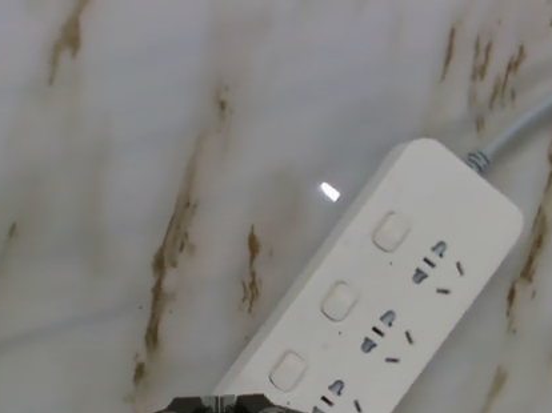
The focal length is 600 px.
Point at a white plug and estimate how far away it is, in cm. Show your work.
Location: (374, 305)
Edges: (313, 258), (437, 348)
Span in the image = √((437 - 313)² + (348 - 258)²) = 153 px
Physical span ≈ 7.7 cm
Depth = focal length × physical span / span in the image = 600 × 7.7 / 153 = 30.2 cm
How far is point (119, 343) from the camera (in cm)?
31.2
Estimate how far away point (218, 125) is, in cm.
31.2
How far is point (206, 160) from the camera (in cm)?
31.2
